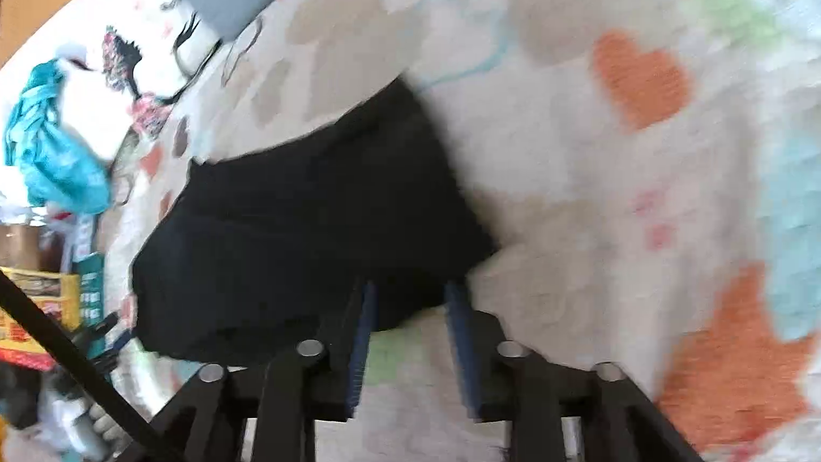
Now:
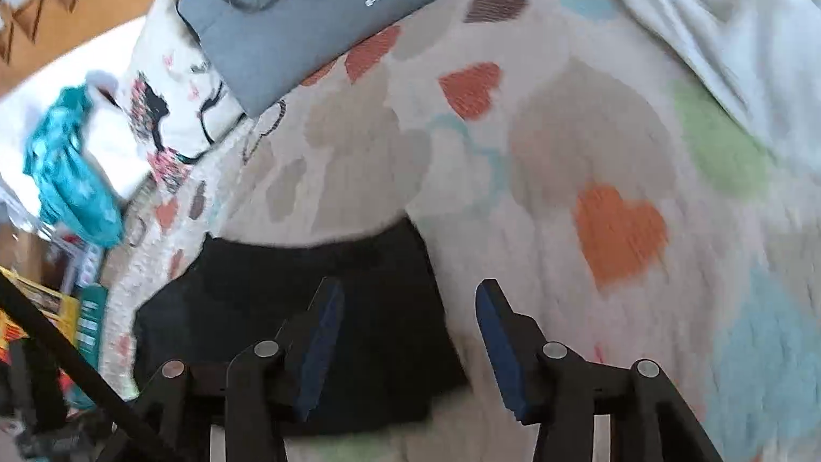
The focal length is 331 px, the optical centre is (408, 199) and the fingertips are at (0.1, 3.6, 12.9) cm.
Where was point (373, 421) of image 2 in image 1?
[393, 312]
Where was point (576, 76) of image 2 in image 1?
out of view
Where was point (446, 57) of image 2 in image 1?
out of view
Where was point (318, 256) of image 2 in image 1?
[312, 145]
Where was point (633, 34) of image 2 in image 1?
out of view
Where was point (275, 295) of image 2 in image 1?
[270, 197]
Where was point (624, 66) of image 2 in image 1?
out of view
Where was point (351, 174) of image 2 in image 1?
[340, 60]
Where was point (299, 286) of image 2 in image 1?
[294, 184]
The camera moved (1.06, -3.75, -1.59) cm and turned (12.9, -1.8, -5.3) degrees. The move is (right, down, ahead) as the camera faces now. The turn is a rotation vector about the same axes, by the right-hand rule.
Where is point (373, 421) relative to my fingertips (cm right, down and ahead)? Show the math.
Match in image 1: (393, 312)
Lens distortion: too large to triangulate
Depth by eye ≈ 15.4 cm
Right of the camera ≈ -2.0 cm
Down from the camera ≈ 12.4 cm
From the fingertips = (right, down, depth) − fingertips = (-2.0, 12.4, 15.4) − (0.1, 3.6, 12.9) = (-2.1, 8.8, 2.5) cm
If I closed now, would that point be between the fingertips? no
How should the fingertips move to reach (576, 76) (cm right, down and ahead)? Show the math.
Match in image 1: out of view, so can't triangulate
Depth by eye ≈ 20.1 cm
Right of the camera ≈ 11.9 cm
Down from the camera ≈ -8.7 cm
From the fingertips = (right, down, depth) − fingertips = (11.9, -8.7, 20.1) − (0.1, 3.6, 12.9) = (11.8, -12.3, 7.2) cm
If I closed now, would that point be between the fingertips? no
